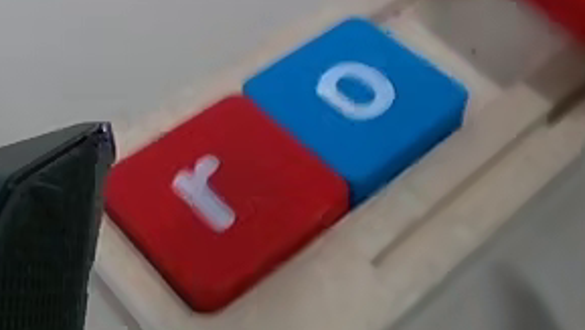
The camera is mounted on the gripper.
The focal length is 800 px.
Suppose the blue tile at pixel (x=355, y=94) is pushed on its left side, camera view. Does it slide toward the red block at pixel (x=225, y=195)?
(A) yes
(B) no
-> (B)
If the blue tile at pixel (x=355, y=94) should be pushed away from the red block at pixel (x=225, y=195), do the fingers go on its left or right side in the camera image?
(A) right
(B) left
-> (B)
